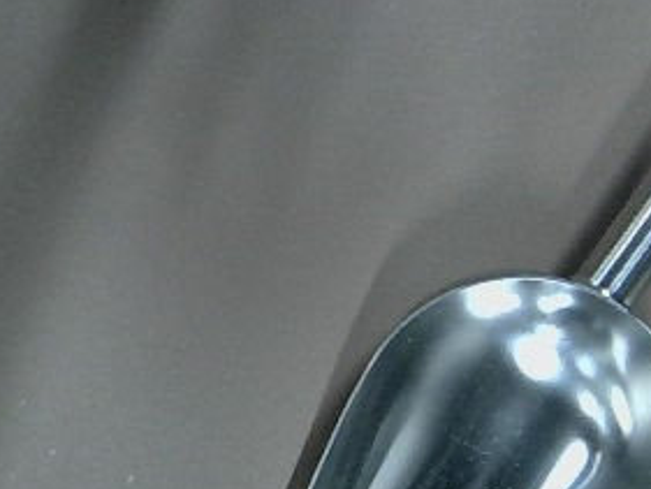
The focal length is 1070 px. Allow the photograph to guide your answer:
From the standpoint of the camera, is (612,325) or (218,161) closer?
(612,325)

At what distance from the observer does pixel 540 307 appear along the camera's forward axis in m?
0.328

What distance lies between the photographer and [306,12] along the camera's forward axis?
0.353 metres

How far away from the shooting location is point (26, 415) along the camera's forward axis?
33.7 centimetres

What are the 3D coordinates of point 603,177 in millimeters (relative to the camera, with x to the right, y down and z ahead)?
(91, -22, 372)

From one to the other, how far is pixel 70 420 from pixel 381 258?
0.377 ft

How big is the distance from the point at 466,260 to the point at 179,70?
11.3 centimetres

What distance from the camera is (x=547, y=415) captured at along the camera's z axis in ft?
1.121

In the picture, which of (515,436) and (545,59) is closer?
(515,436)

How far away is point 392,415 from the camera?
0.333m

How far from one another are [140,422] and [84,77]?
0.113m

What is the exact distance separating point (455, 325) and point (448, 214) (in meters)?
0.048

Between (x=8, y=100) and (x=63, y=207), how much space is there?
0.038m

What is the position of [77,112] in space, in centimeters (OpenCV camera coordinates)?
(-7.9, -4.3, 34.0)

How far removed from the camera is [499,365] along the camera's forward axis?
0.339m

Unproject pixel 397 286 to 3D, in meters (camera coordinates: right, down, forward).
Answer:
(0.023, 0.014, 0.359)

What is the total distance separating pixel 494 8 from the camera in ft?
1.196

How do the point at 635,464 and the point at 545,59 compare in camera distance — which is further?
the point at 545,59

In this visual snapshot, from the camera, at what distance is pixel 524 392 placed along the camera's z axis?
341 mm

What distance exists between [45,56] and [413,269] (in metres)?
0.138

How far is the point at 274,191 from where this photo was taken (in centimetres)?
35.1
